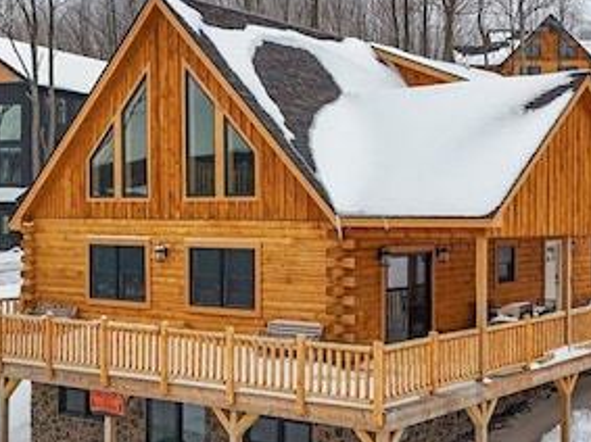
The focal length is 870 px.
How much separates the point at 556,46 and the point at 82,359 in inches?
2063

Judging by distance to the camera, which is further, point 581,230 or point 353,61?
point 353,61

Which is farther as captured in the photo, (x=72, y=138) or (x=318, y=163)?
(x=72, y=138)

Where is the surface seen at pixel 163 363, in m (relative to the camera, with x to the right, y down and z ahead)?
(-2.00, 2.19, 13.44)

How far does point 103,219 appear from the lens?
1797 cm

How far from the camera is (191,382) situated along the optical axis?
13180mm

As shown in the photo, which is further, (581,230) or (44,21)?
(44,21)

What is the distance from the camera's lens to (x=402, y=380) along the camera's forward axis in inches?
462

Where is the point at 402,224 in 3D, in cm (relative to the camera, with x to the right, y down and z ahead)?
(168, 5, 1364)

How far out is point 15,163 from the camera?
41472 mm

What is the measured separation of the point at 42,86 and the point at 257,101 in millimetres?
28556

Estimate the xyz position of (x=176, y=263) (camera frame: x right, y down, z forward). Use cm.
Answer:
(-225, 82, 1682)

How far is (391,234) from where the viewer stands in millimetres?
14350

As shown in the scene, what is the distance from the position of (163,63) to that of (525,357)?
8604 mm

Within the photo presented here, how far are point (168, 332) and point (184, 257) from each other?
136 inches

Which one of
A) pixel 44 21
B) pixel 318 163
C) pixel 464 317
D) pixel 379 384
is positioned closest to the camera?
pixel 379 384

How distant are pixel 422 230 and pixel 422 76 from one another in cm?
819

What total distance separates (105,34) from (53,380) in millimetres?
48859

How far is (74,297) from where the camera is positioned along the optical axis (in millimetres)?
18567

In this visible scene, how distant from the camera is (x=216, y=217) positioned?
16.2 metres

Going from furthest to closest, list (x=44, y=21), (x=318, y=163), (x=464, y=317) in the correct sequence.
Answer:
(x=44, y=21), (x=464, y=317), (x=318, y=163)

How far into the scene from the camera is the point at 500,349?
13.4 metres

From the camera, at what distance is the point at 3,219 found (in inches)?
1589
